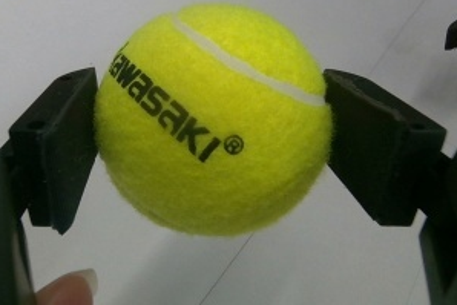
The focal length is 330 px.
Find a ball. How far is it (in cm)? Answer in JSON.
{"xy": [213, 117], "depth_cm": 8.2}
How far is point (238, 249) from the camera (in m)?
0.20
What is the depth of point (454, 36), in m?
0.26
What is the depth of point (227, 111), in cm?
8.2
